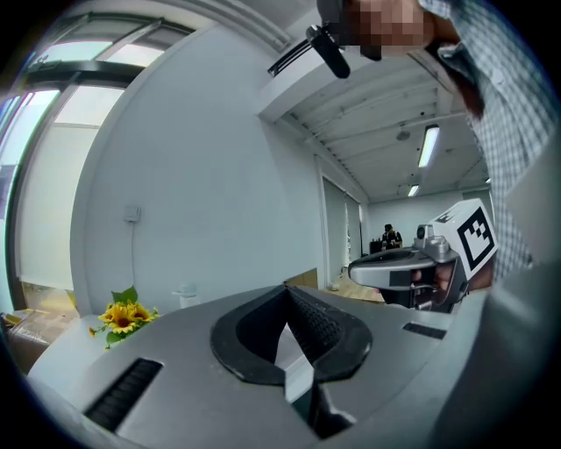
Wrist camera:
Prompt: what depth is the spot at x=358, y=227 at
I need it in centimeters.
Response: 411.4 cm

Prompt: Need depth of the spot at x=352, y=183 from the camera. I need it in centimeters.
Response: 293.6 cm

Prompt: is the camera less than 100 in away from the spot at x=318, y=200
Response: yes

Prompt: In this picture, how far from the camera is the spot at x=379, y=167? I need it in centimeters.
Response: 241.5 cm

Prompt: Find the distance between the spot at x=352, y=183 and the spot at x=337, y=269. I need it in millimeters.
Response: 2057 mm

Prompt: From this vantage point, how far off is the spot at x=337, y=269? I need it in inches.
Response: 102.1 in

